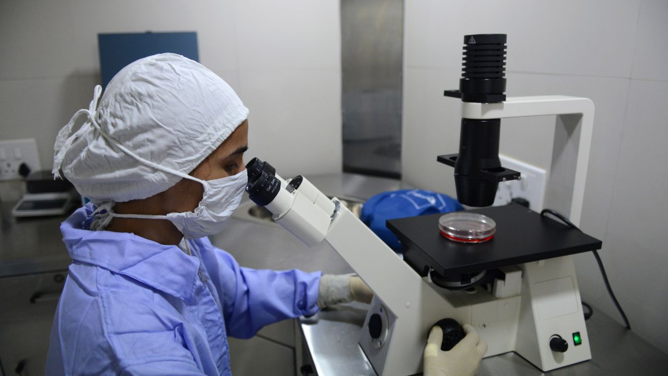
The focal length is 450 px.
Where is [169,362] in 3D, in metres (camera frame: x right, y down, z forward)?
(-0.25, 0.27, 0.68)

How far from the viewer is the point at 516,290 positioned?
918mm

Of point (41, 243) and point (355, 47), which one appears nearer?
point (41, 243)

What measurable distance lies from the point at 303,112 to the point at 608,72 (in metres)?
1.37

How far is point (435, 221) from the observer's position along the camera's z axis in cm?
105

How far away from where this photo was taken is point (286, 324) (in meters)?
1.36

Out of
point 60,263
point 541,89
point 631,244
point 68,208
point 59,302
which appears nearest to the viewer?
point 59,302

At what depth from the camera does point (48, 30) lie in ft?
5.89

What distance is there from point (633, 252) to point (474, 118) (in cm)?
54

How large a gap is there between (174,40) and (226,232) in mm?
771

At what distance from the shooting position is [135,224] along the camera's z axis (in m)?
0.86

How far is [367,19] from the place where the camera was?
80.7 inches

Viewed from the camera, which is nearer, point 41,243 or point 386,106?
point 41,243

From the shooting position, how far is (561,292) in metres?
0.92

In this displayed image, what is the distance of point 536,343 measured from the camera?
0.88 m

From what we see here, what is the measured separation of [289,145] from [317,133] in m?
0.15

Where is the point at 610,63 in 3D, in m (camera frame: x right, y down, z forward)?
(0.63, -0.28, 1.01)

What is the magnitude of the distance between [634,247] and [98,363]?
110cm

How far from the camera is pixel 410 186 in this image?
82.2 inches

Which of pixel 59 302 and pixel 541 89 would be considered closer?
pixel 59 302

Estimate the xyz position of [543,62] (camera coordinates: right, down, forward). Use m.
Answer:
(0.57, -0.34, 1.20)

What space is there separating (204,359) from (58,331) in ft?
0.83

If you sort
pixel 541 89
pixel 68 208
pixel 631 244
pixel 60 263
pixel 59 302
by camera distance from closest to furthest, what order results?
pixel 59 302 → pixel 631 244 → pixel 541 89 → pixel 60 263 → pixel 68 208
